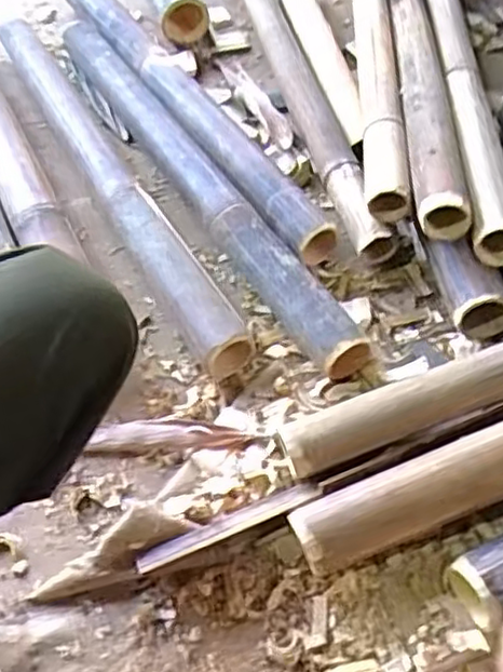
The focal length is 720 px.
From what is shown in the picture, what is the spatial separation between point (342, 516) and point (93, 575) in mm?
204

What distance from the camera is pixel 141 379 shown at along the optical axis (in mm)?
709

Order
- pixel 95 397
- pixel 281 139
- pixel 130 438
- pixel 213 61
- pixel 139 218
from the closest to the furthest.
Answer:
pixel 95 397 → pixel 130 438 → pixel 139 218 → pixel 281 139 → pixel 213 61

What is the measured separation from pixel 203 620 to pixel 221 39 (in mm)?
779

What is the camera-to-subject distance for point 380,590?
1.938ft

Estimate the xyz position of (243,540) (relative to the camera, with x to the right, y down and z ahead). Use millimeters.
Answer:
(-7, 167, 606)

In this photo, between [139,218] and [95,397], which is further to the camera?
[139,218]

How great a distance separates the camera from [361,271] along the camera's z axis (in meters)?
0.78

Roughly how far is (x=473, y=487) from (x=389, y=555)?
0.09 m

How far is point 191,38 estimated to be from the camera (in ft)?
3.30

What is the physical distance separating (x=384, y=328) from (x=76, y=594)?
37.7 cm

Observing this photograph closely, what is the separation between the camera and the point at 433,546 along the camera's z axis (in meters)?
0.61

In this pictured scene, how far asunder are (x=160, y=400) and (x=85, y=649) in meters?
0.22

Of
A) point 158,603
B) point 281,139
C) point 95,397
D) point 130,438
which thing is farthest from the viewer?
point 281,139

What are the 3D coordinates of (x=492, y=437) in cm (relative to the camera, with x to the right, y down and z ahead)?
(19.8, 8.2, 60.6)

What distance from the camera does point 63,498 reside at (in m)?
0.64

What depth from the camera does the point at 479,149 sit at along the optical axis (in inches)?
29.07

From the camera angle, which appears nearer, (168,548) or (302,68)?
(168,548)

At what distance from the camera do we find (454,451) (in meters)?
0.60

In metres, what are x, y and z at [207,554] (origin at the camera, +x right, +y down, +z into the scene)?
(-0.036, 0.177, 0.600)

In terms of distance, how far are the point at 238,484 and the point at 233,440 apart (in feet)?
0.14

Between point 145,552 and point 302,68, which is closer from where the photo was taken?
point 145,552

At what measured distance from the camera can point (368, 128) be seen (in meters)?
0.80
